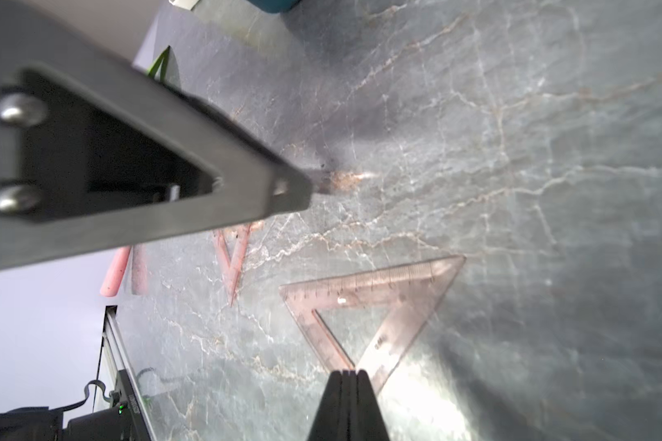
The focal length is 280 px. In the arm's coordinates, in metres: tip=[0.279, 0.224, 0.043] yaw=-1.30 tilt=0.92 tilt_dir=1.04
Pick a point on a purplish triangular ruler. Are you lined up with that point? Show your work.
Purplish triangular ruler: at (229, 263)
Spot straight below the gripper: (398, 366)
Error right in the picture ≈ -0.161 m
Error up in the picture ≈ 0.046 m
Picture right, in the arm's axes = (cos(yaw), sin(yaw)) = (cos(-1.30), sin(-1.30)) = (0.267, -0.964)
Picture up, in the arm's axes = (-sin(yaw), cos(yaw)) = (0.964, 0.267)
Move = error right * picture right + error up * picture up = -0.161 * (0.267, -0.964) + 0.046 * (0.964, 0.267) = (0.001, 0.167) m
Target = tip + move = (0.279, 0.224) + (0.001, 0.167) = (0.280, 0.391) m
Length of the move = sqrt(0.001^2 + 0.167^2) = 0.167 m
Lined up (within 0.02 m)? 0.167 >= 0.02, so no
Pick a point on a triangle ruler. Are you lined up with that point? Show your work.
Triangle ruler: at (409, 288)
Spot straight below the gripper: (398, 366)
Error right in the picture ≈ 0.008 m
Error up in the picture ≈ 0.031 m
Picture right, in the arm's axes = (cos(yaw), sin(yaw)) = (cos(-1.30), sin(-1.30)) = (0.267, -0.964)
Picture up, in the arm's axes = (-sin(yaw), cos(yaw)) = (0.964, 0.267)
Move = error right * picture right + error up * picture up = 0.008 * (0.267, -0.964) + 0.031 * (0.964, 0.267) = (0.032, 0.001) m
Target = tip + move = (0.279, 0.224) + (0.032, 0.001) = (0.311, 0.225) m
Length of the move = sqrt(0.032^2 + 0.001^2) = 0.032 m
Lined up (within 0.02 m)? 0.032 >= 0.02, so no
